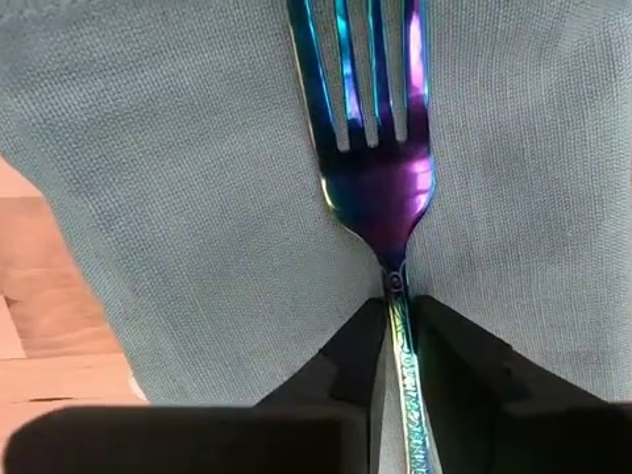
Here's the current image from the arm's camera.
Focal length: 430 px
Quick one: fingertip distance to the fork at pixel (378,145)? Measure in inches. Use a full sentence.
Measured at the fingertips, my distance to the fork at pixel (378,145) is 1.7 inches.
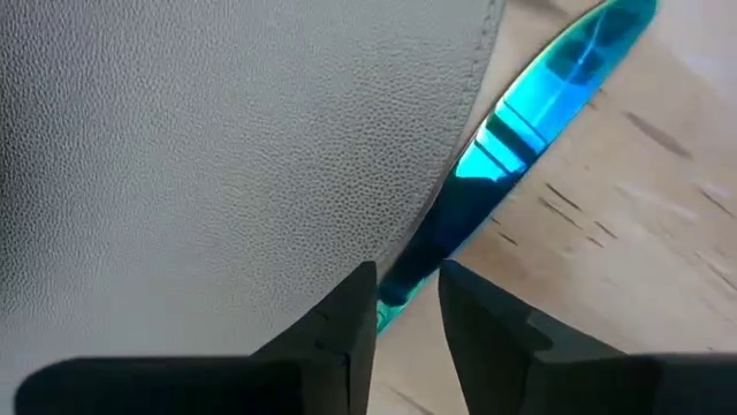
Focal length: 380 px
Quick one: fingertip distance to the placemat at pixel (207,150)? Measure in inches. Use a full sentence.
Measured at the fingertips, my distance to the placemat at pixel (207,150) is 3.0 inches.
